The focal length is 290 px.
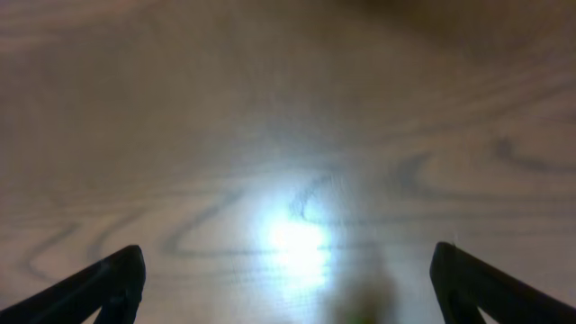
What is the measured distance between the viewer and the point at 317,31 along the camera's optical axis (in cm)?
22.8

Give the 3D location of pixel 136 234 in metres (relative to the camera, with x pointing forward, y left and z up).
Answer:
(0.300, 0.154, -0.076)

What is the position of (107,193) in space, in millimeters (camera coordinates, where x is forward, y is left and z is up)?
(295, 181, -33)

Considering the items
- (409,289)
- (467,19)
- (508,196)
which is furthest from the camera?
(409,289)

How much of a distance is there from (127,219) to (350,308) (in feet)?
0.788

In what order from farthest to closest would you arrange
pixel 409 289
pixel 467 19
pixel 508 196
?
1. pixel 409 289
2. pixel 508 196
3. pixel 467 19

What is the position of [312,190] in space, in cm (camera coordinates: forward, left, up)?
(25.8, -2.4, -2.6)

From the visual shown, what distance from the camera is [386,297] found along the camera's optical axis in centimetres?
27.0

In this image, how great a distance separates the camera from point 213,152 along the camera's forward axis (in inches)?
10.45

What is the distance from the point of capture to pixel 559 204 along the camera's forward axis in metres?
0.227

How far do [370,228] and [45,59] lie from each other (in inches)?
13.34

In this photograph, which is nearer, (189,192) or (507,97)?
(507,97)

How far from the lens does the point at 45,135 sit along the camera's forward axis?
0.956ft

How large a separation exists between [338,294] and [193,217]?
0.158 m

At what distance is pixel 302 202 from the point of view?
26.2 cm

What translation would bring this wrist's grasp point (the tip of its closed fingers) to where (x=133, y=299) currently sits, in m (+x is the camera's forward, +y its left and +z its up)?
(-0.003, 0.048, -0.009)

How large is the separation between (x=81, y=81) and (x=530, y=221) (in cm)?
41.1

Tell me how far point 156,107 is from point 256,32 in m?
0.113

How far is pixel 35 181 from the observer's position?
0.306 m

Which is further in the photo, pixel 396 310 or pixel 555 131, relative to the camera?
pixel 396 310

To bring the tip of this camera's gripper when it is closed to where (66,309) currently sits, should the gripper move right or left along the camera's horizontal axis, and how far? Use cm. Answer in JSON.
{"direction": "left", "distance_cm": 5.0}

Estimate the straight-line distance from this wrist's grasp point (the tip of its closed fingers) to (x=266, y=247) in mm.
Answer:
191

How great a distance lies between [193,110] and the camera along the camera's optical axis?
260 mm

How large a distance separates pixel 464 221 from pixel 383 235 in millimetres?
67

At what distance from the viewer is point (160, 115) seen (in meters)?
0.266

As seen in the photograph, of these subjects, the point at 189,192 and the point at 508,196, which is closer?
the point at 508,196

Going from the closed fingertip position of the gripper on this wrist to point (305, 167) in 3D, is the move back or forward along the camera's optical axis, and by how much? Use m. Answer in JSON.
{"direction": "forward", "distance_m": 0.160}
